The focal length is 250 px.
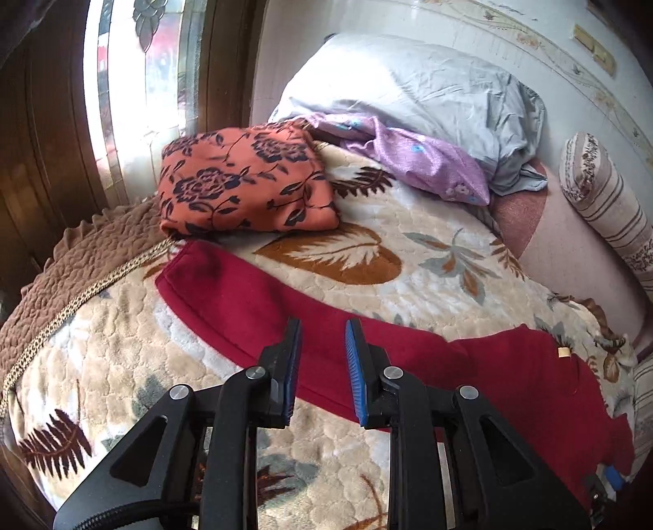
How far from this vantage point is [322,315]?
242 mm

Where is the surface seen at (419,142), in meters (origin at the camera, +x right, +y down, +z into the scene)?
(0.169, -0.218, 0.381)

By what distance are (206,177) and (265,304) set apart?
172 mm

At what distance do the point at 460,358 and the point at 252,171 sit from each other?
320 millimetres

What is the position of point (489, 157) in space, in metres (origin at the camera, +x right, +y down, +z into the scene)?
(0.312, -0.206, 0.365)

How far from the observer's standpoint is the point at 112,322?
6.92 inches

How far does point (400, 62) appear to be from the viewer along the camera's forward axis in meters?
0.429

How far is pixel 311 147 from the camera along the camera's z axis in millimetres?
363

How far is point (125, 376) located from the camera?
0.150 m

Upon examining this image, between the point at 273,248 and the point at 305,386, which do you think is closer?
the point at 305,386

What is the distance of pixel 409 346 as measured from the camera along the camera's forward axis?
0.216 m

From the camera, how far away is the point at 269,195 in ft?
0.911

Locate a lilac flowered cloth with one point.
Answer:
(429,163)

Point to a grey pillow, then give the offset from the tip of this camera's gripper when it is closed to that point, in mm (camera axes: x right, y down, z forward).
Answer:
(408, 90), offset (181, -409, 284)

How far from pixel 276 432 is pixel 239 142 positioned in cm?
36.0

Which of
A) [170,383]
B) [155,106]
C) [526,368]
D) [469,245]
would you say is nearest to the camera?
[170,383]

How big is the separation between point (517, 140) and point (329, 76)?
1.450ft

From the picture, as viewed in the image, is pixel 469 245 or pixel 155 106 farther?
pixel 155 106

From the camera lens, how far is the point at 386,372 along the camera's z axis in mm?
75
